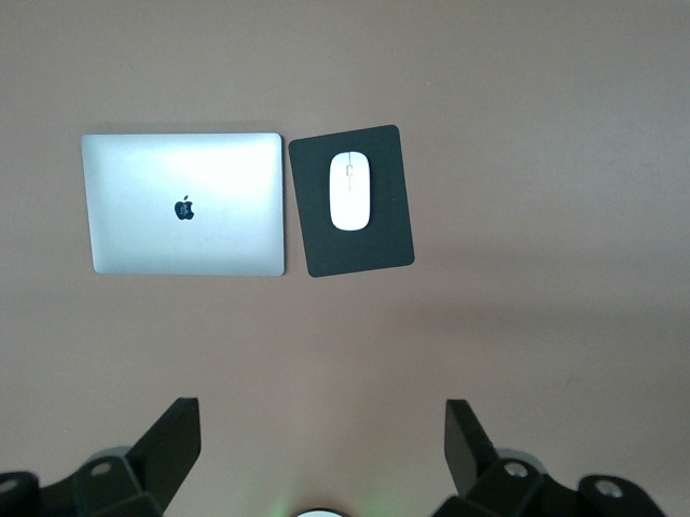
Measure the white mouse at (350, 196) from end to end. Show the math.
Real size: about 11.3 cm
Edge pixels: (350, 152), (350, 229)
Apparent size = 229 - 152 = 77 px
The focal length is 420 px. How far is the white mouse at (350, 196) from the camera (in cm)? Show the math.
Distance from the camera = focal length * real size / apparent size = 420 * 11.3 / 77 = 61.6 cm
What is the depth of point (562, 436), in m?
0.673
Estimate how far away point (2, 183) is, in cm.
64.6
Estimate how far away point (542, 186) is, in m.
0.611
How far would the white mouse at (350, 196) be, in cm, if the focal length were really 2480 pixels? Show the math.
Distance from the camera = focal length * real size / apparent size = 2480 * 11.3 / 77 = 363.9 cm
